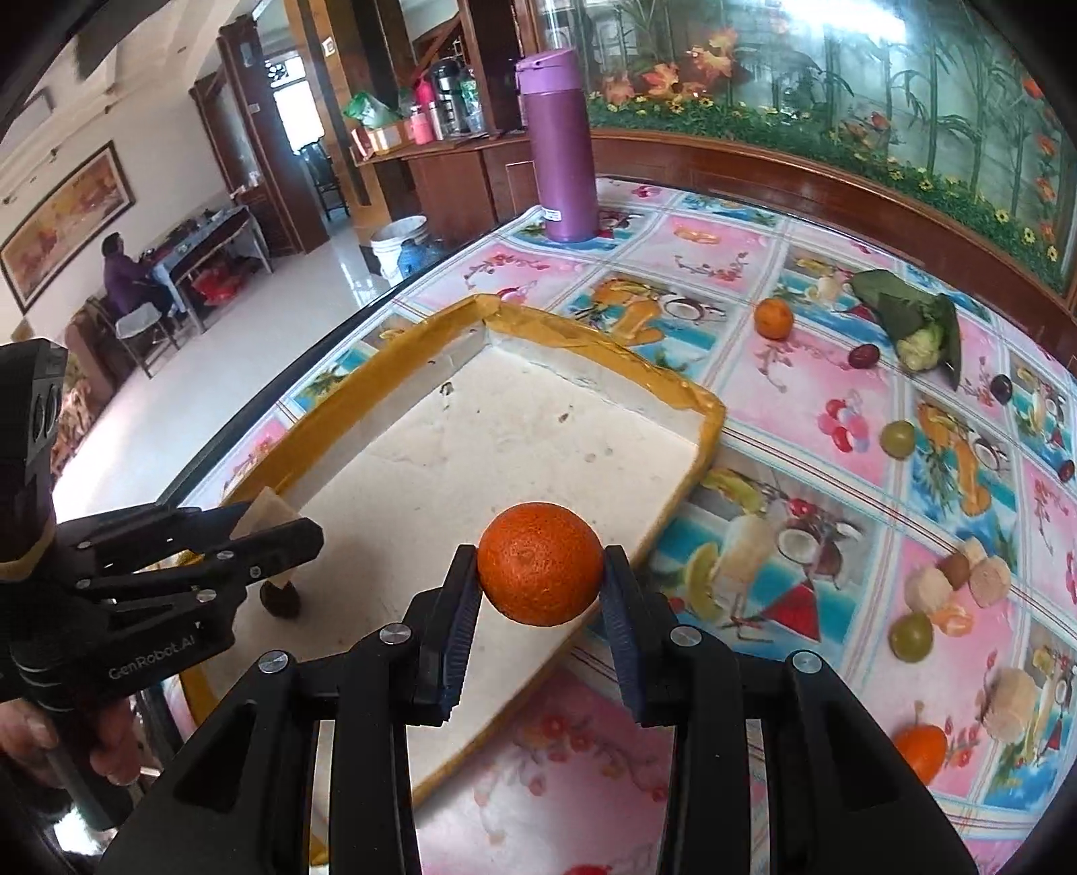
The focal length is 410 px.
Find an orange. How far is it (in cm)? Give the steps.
Location: (540, 557)
Opposite edges: (477, 564), (603, 564)
Size in pixels = 603 - 477 = 126 px
Real size ≈ 3.4 cm
Distance = focal length · real size / size in pixels = 410 · 3.4 / 126 = 11.1 cm
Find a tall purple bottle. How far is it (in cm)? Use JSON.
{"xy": [555, 120], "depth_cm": 30.7}
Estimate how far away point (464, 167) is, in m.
1.20
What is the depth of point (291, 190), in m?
2.57
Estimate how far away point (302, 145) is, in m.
2.82
